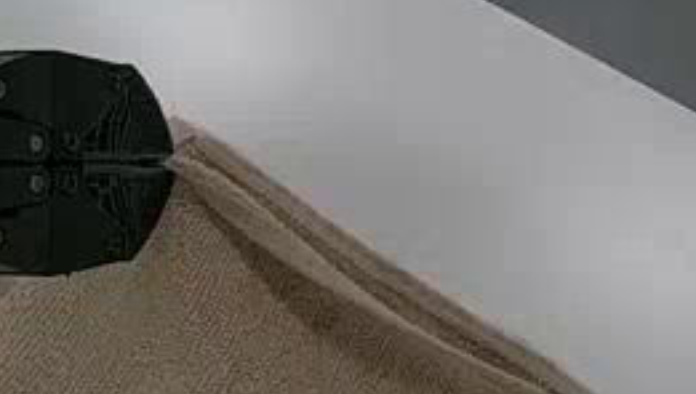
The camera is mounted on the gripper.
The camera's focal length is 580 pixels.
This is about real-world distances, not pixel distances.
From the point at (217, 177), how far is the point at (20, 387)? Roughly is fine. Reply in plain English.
The straight-line distance between the point at (217, 177) and the point at (20, 387) is 0.10 meters.
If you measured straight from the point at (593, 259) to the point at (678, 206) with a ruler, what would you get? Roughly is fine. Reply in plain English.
The Euclidean distance from the point at (593, 259) to the point at (678, 206) measures 0.07 meters.
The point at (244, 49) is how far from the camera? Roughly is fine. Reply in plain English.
The picture puts the point at (244, 49) at a depth of 0.28 meters.
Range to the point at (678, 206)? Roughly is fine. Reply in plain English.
Relative to the camera, the point at (678, 206) sits at a depth of 0.30 meters.
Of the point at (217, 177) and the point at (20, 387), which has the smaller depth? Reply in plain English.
Of the two, the point at (217, 177) and the point at (20, 387), the one nearest the camera is the point at (20, 387).
